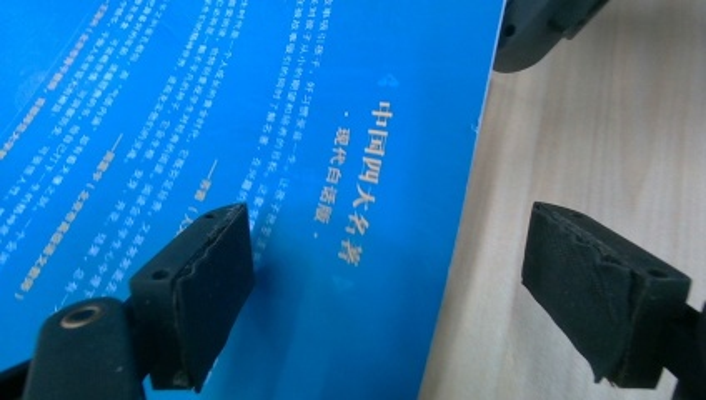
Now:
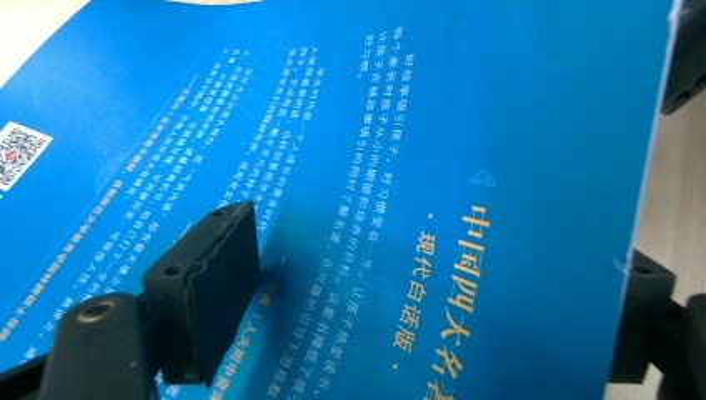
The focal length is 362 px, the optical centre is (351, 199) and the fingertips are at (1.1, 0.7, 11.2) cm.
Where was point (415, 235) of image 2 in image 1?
[333, 130]
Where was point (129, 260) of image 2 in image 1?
[62, 171]
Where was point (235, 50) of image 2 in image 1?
out of view
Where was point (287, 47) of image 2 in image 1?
out of view
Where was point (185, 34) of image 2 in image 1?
out of view
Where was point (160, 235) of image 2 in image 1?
[92, 148]
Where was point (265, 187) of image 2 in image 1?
[195, 99]
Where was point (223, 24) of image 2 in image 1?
out of view
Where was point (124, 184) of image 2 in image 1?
[47, 101]
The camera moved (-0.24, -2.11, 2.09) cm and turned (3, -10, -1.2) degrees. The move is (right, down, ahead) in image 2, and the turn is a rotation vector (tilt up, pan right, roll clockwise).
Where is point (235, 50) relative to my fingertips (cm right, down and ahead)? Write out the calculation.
Match in image 1: out of view, so can't triangulate
Estimated depth ≈ 14.6 cm
Right of the camera = (x − centre x) × depth ÷ focal length = (235 − 351) × 14.6 ÷ 362 = -4.7 cm
Down from the camera = (y − centre y) × depth ÷ focal length = (50 − 199) × 14.6 ÷ 362 = -6.0 cm
From the fingertips = (right, down, depth) − fingertips = (-4.7, -6.0, 14.6) − (1.1, 0.7, 11.2) = (-5.8, -6.7, 3.4) cm
Between the fingers? no
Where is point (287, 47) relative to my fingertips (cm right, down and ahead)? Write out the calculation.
Match in image 1: out of view, so can't triangulate
Estimated depth ≈ 13.7 cm
Right of the camera = (x − centre x) × depth ÷ focal length = (287 − 351) × 13.7 ÷ 362 = -2.4 cm
Down from the camera = (y − centre y) × depth ÷ focal length = (47 − 199) × 13.7 ÷ 362 = -5.8 cm
From the fingertips = (right, down, depth) − fingertips = (-2.4, -5.8, 13.7) − (1.1, 0.7, 11.2) = (-3.5, -6.5, 2.5) cm
Between the fingers? no
